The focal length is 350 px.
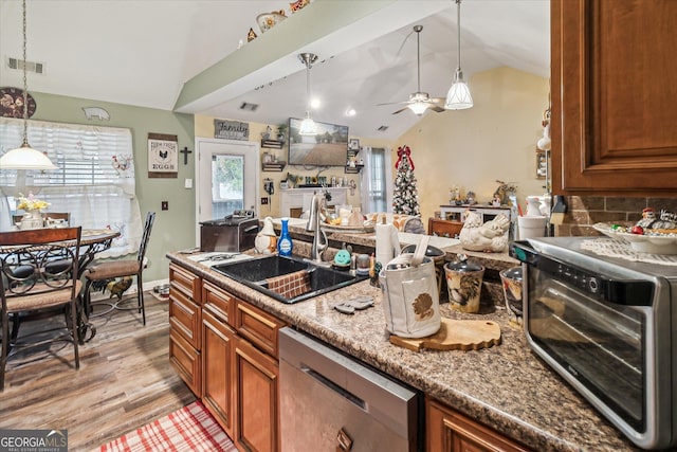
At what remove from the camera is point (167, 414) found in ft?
6.93

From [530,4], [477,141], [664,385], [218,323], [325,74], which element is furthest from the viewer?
[477,141]

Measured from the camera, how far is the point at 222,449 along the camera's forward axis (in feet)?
6.09

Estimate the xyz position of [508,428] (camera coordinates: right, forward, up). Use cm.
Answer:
(33, 69, -39)

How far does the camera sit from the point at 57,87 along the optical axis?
3799 mm

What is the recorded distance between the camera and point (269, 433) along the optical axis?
142cm

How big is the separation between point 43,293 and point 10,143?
83.8 inches

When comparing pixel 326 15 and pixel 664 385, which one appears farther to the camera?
pixel 326 15

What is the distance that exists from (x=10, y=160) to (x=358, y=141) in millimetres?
5400

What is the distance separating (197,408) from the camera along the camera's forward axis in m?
2.18

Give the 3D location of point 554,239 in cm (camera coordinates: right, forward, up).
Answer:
(55, 89, -3)

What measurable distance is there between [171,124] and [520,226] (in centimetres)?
464

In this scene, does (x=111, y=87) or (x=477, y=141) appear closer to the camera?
(x=111, y=87)

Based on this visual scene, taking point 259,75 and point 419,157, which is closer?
point 259,75

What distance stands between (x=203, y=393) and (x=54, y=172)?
133 inches

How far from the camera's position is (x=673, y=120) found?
0.73m

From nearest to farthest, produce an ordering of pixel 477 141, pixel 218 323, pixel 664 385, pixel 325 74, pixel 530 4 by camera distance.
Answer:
pixel 664 385
pixel 218 323
pixel 530 4
pixel 325 74
pixel 477 141

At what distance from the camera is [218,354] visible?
1.75m

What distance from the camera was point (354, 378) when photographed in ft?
3.15

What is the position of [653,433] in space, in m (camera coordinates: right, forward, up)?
(0.50, 0.56, -0.33)

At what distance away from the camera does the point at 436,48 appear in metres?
5.32

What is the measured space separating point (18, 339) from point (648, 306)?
4.08m

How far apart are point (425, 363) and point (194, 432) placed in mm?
1685
